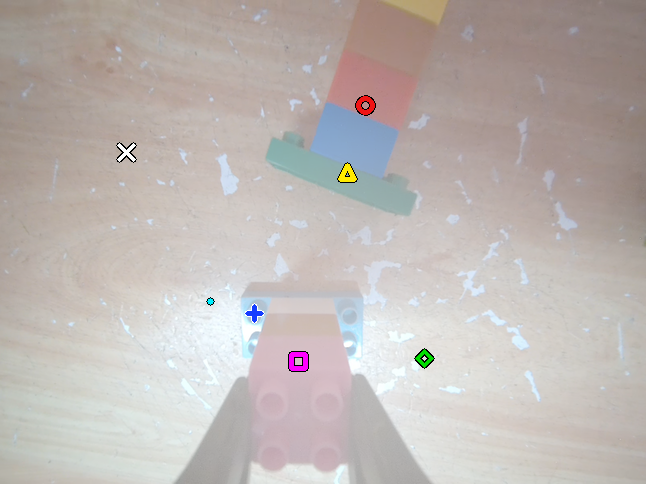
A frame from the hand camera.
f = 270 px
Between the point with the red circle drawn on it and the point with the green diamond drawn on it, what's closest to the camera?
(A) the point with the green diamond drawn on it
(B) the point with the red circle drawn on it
(B) the point with the red circle drawn on it
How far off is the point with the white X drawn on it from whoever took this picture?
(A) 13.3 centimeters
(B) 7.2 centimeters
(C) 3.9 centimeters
(A) 13.3 centimeters
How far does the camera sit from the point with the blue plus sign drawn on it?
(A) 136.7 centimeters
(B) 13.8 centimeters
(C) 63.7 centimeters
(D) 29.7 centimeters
(B) 13.8 centimeters
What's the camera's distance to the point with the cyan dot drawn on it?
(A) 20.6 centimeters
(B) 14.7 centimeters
(B) 14.7 centimeters
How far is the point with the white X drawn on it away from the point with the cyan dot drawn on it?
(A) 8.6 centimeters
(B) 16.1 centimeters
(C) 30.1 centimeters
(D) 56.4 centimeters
(A) 8.6 centimeters
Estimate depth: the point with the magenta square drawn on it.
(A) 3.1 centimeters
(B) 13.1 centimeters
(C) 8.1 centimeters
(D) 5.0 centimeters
(C) 8.1 centimeters
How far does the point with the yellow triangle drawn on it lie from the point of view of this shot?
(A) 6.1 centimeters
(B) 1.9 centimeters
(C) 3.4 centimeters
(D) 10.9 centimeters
(D) 10.9 centimeters
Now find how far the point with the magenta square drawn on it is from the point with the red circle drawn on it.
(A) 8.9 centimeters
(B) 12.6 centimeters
(A) 8.9 centimeters
